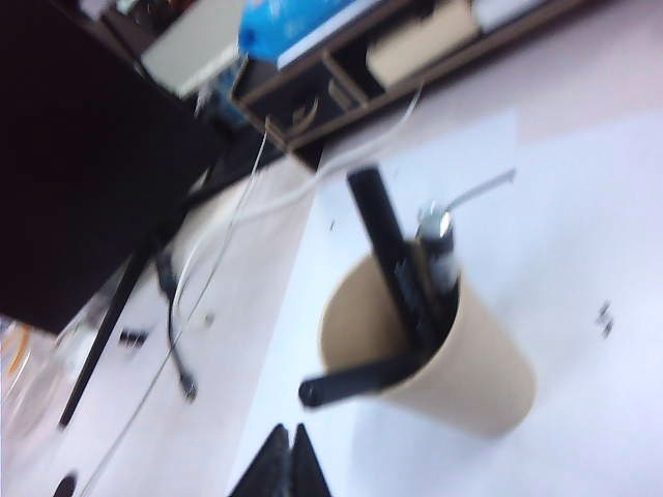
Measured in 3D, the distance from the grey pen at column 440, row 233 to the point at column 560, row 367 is 12.6 centimetres.
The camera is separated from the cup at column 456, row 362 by 17.6 centimetres.
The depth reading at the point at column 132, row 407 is 49.9 centimetres.
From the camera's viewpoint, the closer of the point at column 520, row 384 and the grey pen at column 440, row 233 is the grey pen at column 440, row 233.
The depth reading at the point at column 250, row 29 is 39.9 centimetres.
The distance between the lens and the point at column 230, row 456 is 35.7 centimetres.
